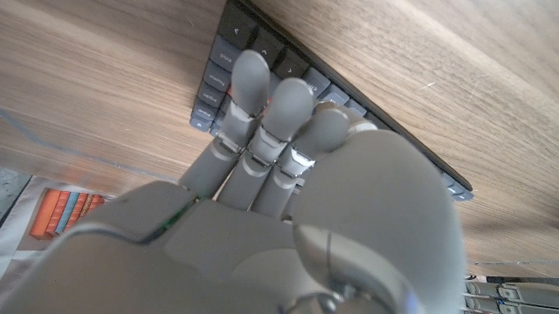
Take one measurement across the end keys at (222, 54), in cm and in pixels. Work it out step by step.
True size ≈ 1.5 cm
Endpoints: (217, 64), (230, 44)
Size in pixels = sqrt((230 - 217)^2 + (64 - 44)^2) = 24 px
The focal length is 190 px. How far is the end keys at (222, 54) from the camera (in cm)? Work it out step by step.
Distance = focal length * true size / size in pixels = 190 * 1.5 / 24 = 11.9 cm
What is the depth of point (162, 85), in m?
0.180
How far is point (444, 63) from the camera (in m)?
0.128
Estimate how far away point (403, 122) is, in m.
0.173
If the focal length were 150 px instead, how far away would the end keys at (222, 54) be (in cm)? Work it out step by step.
Distance = focal length * true size / size in pixels = 150 * 1.5 / 24 = 9.4 cm
